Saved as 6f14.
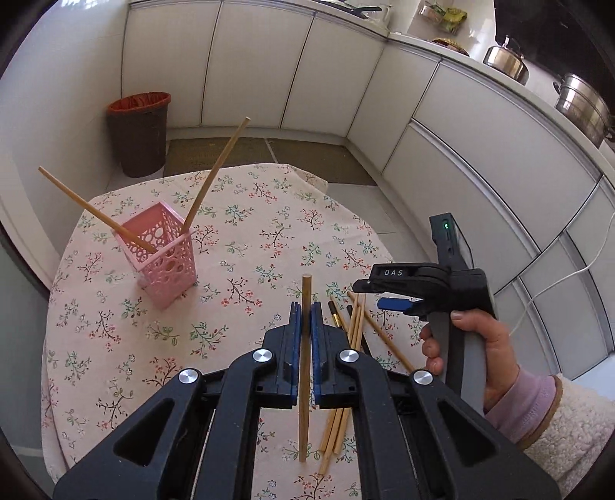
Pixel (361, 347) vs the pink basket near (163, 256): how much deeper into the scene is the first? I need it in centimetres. 9.7
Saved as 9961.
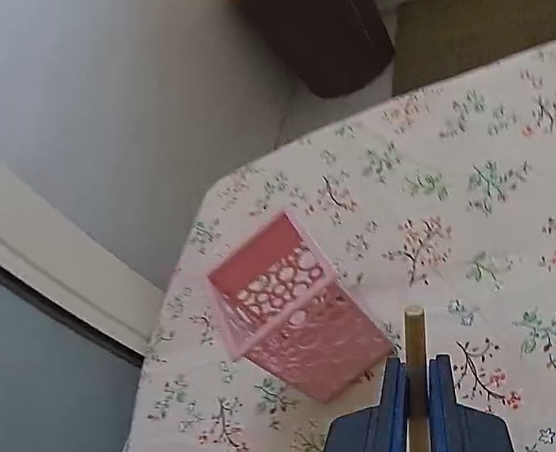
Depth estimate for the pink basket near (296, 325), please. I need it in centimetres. 28.2
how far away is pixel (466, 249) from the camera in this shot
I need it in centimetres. 34.2
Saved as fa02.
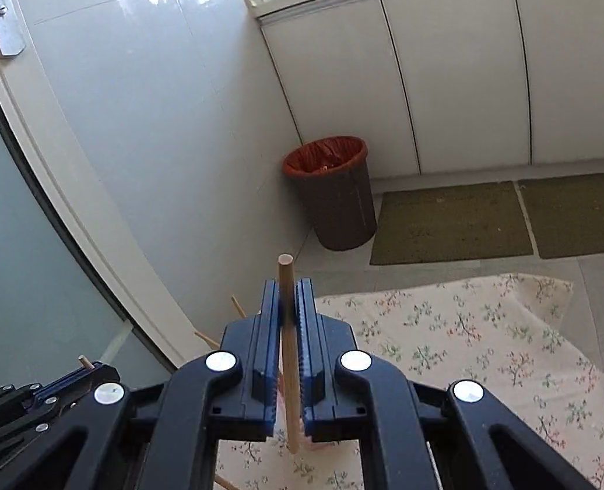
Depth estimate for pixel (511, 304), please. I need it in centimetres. 48.7
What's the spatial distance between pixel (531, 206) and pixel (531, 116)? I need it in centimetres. 28.9
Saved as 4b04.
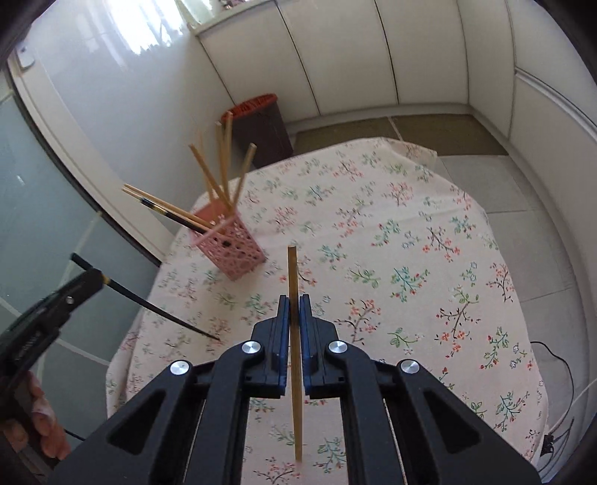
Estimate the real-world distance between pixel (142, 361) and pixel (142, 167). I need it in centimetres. 52.2
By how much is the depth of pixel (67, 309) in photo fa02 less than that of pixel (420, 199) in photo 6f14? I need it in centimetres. 49.3
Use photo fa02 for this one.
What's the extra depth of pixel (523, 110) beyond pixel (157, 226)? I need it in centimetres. 24.6
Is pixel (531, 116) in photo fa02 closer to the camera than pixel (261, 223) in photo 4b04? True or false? false
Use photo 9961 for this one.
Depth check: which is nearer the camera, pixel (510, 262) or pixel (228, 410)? pixel (510, 262)
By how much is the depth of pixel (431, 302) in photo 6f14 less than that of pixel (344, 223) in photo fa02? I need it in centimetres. 89.6
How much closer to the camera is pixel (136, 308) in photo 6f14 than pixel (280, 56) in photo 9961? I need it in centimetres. 85.2
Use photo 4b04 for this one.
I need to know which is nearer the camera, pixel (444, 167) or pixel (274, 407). pixel (274, 407)
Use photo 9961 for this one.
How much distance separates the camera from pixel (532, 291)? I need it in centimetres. 29.4
